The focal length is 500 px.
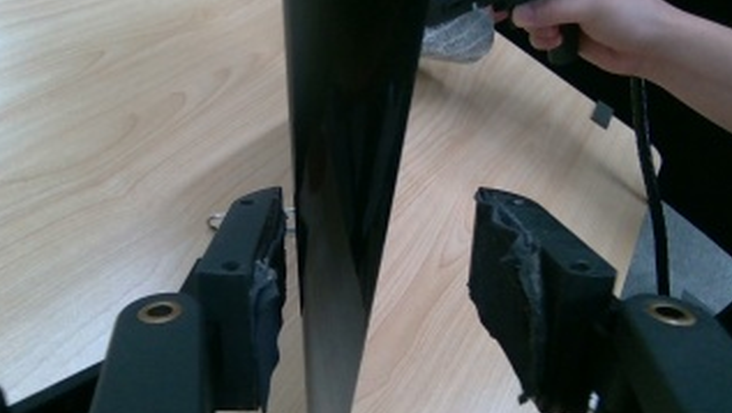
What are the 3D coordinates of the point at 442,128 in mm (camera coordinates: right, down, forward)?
(66, -69, 450)

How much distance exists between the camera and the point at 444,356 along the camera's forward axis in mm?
312

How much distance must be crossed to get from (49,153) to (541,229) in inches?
11.78

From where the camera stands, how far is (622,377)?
0.242 ft

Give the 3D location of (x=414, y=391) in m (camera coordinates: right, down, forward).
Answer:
(0.028, 0.107, 0.290)

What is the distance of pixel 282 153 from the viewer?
14.20 inches

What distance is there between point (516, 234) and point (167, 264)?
23.3cm

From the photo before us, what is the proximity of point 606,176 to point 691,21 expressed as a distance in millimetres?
149

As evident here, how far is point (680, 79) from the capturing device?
42.2 cm

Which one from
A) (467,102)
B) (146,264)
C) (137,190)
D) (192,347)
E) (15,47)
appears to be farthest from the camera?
(467,102)

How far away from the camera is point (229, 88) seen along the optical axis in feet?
1.243

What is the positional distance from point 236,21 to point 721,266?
5.489 ft

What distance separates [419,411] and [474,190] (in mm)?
194

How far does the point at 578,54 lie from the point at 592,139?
115mm

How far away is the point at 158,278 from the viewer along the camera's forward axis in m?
0.271

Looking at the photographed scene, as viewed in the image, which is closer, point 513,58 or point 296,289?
point 296,289

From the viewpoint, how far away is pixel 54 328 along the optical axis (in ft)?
0.769

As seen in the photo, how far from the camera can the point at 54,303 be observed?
0.242 meters

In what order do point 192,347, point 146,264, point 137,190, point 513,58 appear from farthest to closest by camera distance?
point 513,58, point 137,190, point 146,264, point 192,347

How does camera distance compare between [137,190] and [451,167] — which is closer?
[137,190]

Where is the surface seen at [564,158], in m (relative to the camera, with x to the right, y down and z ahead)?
(0.188, -0.046, 0.493)

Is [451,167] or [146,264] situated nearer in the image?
[146,264]

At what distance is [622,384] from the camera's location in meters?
0.074
